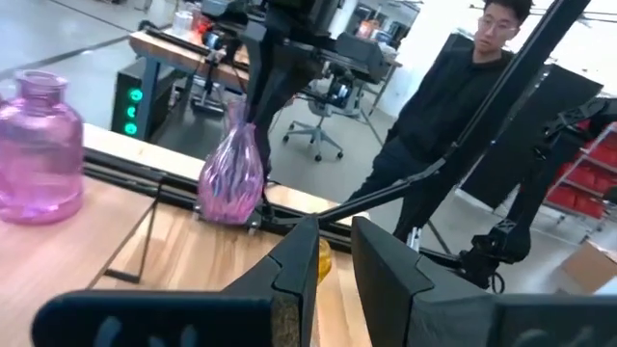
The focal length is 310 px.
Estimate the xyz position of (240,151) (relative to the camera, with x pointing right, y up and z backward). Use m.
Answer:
(-0.064, 0.022, -0.284)

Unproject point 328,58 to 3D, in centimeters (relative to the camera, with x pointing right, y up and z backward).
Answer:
(1.5, 10.2, -27.0)

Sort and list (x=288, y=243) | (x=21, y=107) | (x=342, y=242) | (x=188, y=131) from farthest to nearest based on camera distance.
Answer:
(x=188, y=131) > (x=342, y=242) > (x=21, y=107) > (x=288, y=243)

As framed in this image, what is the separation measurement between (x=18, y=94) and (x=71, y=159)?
0.199 ft

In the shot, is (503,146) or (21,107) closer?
(21,107)

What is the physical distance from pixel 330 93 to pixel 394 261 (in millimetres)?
1683

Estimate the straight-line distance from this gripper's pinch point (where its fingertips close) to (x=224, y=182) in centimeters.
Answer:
18.4

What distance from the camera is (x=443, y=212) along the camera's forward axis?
3.438 m

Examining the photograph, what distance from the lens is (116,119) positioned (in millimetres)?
1913

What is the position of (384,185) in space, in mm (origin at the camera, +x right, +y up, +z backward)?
(419, -53, -1778)

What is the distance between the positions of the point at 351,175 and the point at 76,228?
286.9 cm

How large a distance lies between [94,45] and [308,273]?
4.099 meters

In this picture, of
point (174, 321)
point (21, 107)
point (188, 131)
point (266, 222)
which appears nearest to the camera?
point (174, 321)

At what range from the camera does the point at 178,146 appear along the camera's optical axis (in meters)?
2.068

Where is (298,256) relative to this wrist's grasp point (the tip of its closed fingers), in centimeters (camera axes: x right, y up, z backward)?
(-1.3, 0.0, 3.6)

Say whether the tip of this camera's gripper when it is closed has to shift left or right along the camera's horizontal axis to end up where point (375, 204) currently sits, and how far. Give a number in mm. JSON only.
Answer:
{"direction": "right", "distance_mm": 116}

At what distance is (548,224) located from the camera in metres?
4.275

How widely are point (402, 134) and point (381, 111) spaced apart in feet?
13.530

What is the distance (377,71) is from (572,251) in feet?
16.816

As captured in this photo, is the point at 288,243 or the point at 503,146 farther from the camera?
the point at 503,146

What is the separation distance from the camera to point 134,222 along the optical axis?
327mm

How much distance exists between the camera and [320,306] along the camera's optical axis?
0.520 metres

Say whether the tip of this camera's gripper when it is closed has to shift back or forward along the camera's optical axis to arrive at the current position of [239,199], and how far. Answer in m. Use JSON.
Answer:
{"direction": "forward", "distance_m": 0.169}

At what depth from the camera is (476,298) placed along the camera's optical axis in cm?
4.2

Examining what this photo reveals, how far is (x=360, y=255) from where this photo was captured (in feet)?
0.296

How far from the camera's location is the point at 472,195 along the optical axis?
3.743 metres

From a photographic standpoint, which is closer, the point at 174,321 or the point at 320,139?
the point at 174,321
